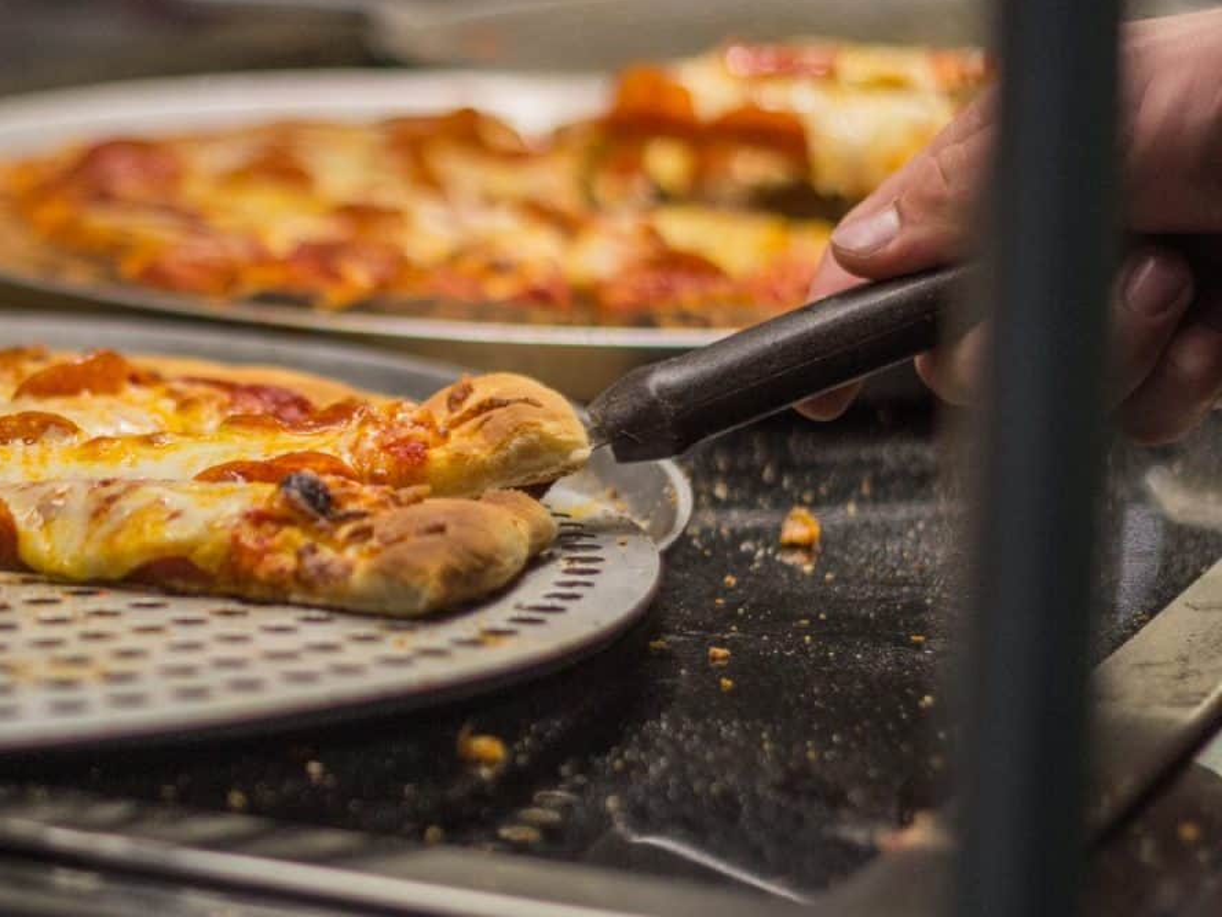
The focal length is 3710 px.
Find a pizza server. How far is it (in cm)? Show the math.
Location: (771, 366)
Endpoints: (593, 435), (966, 284)
Apparent span = √((966 - 593)² + (435 - 284)²) = 402 px
Actual span ≈ 8.9 cm
Distance from the camera = focal length × actual span / apparent span = 3710 × 8.9 / 402 = 82.1 cm
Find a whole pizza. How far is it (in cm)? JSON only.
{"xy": [487, 198], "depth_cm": 122.3}
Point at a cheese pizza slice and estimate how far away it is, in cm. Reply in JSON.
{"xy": [164, 420], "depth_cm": 88.3}
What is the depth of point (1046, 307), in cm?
61.7
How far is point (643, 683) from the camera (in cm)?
79.2
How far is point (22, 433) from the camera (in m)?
0.852
